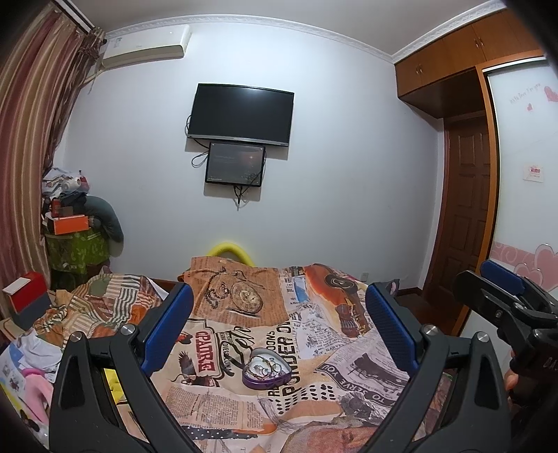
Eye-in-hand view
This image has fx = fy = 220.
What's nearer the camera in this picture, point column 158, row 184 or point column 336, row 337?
Point column 336, row 337
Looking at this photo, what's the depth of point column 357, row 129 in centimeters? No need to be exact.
162 centimeters
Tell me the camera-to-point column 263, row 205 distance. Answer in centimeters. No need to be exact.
159 centimeters
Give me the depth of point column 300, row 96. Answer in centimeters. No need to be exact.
149 centimeters
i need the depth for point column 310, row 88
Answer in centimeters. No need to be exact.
149 centimeters
